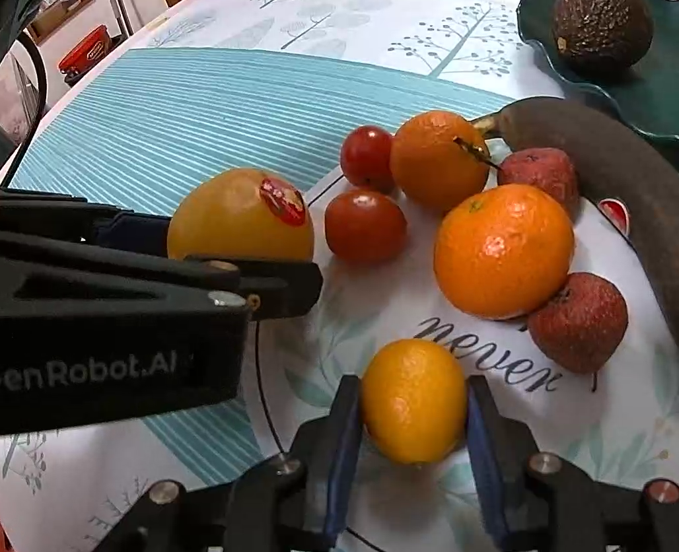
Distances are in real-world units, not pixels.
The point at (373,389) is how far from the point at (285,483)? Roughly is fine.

about 40 mm

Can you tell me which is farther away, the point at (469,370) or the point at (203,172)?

the point at (203,172)

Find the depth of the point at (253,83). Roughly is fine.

about 251 mm

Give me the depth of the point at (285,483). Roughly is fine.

about 72 mm

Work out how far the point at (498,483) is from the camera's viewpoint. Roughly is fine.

about 68 mm

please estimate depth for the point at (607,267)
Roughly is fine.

about 130 mm

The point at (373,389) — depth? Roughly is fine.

about 105 mm

